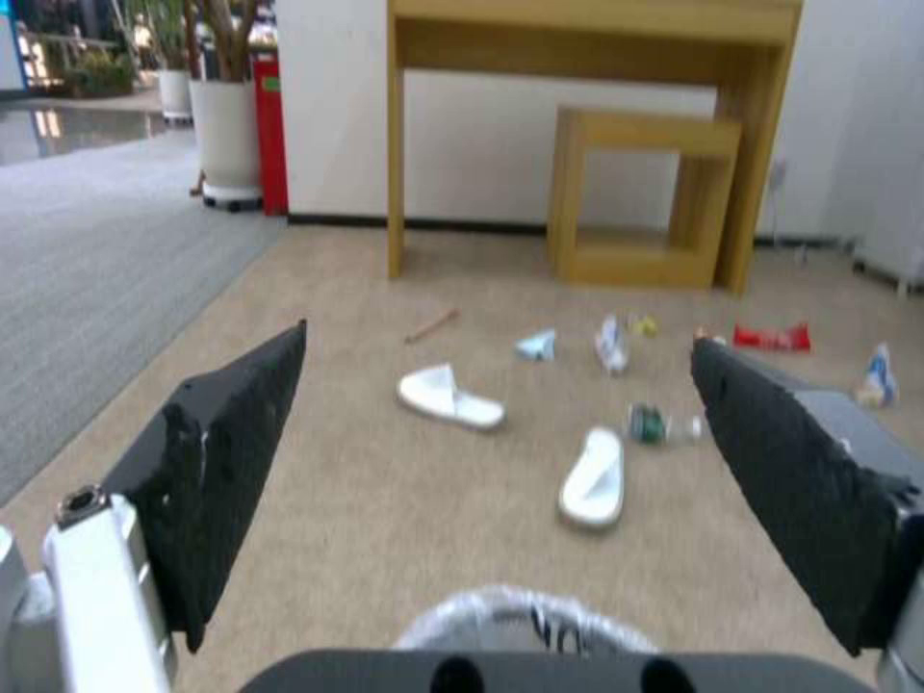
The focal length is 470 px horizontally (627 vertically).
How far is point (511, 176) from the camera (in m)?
2.135
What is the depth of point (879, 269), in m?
1.963
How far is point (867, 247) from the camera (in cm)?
201.7
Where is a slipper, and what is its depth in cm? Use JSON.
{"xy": [428, 391], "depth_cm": 101.8}
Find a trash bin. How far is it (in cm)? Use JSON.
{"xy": [265, 65], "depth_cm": 205.9}
